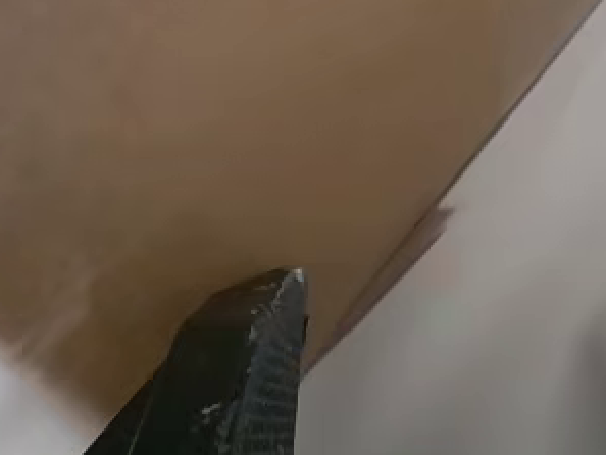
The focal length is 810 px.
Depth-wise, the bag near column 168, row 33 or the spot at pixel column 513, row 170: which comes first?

The nearer to the camera, of the bag near column 168, row 33 and the spot at pixel column 513, row 170, is the bag near column 168, row 33.

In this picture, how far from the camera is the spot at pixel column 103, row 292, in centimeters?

From where the picture was taken, the spot at pixel column 103, row 292 is about 8.7 cm away.

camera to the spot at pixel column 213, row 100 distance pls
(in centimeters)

The spot at pixel column 213, row 100 sits 9.0 cm from the camera.

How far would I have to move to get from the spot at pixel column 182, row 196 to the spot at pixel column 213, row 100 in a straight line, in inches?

Going straight from the spot at pixel column 182, row 196 to the spot at pixel column 213, row 100 covers 0.4 in.

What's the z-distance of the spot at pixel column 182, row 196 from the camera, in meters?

The spot at pixel column 182, row 196 lies at roughly 0.090 m from the camera.

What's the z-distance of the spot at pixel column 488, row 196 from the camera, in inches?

The z-distance from the camera to the spot at pixel column 488, row 196 is 5.4 in.

